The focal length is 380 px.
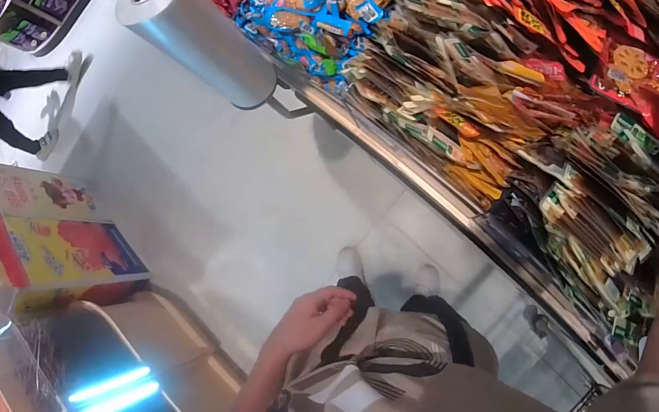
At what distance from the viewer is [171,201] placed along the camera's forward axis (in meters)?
1.837

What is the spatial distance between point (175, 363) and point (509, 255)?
135.1 centimetres

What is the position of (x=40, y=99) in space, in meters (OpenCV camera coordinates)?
(-2.322, -0.862, 2.307)

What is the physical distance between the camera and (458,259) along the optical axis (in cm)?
146.7

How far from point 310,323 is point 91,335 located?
1.120 metres

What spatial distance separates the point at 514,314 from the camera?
1393 millimetres

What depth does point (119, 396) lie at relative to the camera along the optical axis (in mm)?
960

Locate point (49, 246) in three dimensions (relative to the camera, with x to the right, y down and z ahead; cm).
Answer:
(-121.7, 18.8, 131.4)

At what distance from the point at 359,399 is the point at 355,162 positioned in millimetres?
1303

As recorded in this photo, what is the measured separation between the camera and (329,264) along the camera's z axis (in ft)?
5.102

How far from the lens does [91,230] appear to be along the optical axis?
1706mm

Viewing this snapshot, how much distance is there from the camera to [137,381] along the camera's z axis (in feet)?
3.592

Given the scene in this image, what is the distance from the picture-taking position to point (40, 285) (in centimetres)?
112.3

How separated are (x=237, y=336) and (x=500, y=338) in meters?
1.192

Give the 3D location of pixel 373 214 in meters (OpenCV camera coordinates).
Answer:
(0.186, 0.036, 1.576)

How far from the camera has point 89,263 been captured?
1456 millimetres

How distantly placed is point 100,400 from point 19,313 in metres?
0.518
